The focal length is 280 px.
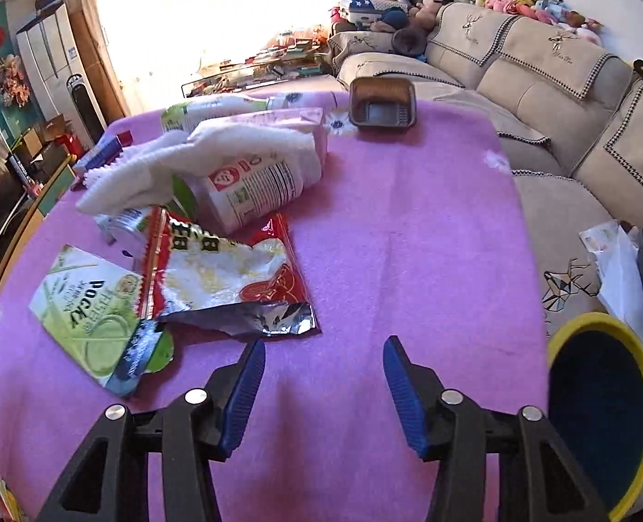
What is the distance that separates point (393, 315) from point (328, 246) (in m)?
0.064

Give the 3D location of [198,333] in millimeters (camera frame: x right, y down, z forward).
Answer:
(-75, 43, 157)

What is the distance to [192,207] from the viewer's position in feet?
0.616

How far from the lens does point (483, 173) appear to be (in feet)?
0.761

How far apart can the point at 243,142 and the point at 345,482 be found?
20.2cm

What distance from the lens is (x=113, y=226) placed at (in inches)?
6.48

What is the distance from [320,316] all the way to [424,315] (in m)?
0.060

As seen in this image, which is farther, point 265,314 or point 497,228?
point 497,228

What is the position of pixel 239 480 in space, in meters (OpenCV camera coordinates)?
(-0.041, 0.109, 0.105)

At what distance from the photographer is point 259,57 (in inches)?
76.94

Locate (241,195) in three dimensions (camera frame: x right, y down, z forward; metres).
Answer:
(-0.052, -0.043, 0.177)

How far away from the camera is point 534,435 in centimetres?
5.0

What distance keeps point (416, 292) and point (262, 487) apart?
0.140 meters

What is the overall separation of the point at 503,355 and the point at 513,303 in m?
0.038

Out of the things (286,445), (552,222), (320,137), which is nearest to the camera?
(286,445)

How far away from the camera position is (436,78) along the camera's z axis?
1.174 meters

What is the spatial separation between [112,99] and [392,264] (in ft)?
9.953

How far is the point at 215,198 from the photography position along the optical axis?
170 millimetres

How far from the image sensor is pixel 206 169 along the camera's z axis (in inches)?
6.69

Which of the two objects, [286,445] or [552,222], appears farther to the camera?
[552,222]

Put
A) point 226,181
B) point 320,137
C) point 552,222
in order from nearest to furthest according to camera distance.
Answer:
point 226,181 → point 320,137 → point 552,222

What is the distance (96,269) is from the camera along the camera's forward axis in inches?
6.59

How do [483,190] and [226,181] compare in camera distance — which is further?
[483,190]
